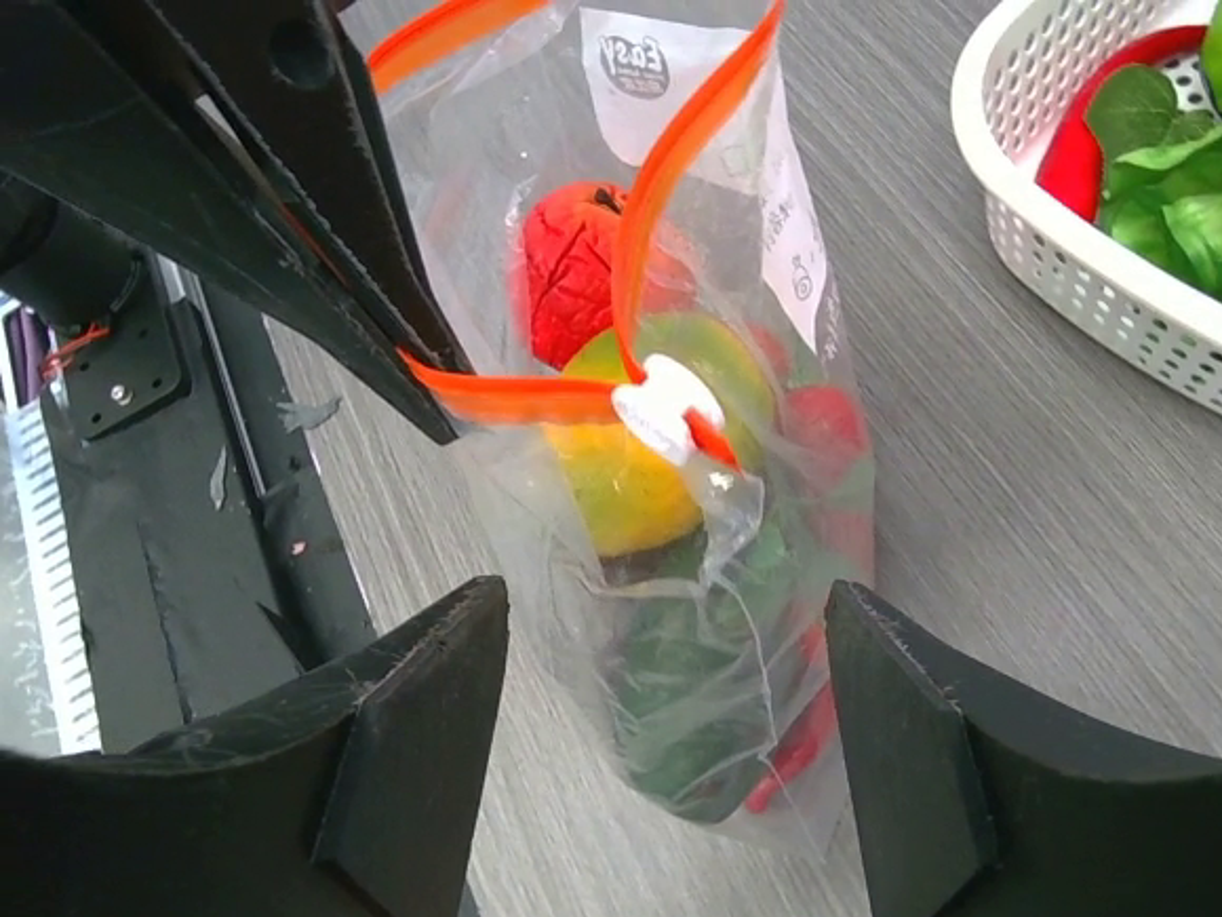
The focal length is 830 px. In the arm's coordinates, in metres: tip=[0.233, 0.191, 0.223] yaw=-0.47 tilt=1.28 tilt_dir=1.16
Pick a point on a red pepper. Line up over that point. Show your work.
Red pepper: at (1069, 173)
Spot straight below the gripper: (762, 744)
Offset right in the picture ≈ 0.148 m
Offset up in the picture ≈ 0.237 m
Picture right, in the arm's axes = (cos(yaw), sin(yaw)) = (cos(-0.47), sin(-0.47)) = (0.892, -0.453)
Picture up, in the arm's axes = (-sin(yaw), cos(yaw)) = (0.453, 0.892)
Move = offset right × picture right + offset up × picture up = 0.148 × (0.892, -0.453) + 0.237 × (0.453, 0.892) = (0.239, 0.144) m
Goal = tip + move = (0.233, 0.191) + (0.239, 0.144) = (0.472, 0.335) m
Length of the move = √(0.239² + 0.144²) = 0.279 m
Lined up before the move (within 0.02 m)? 0.279 ≥ 0.02, so no
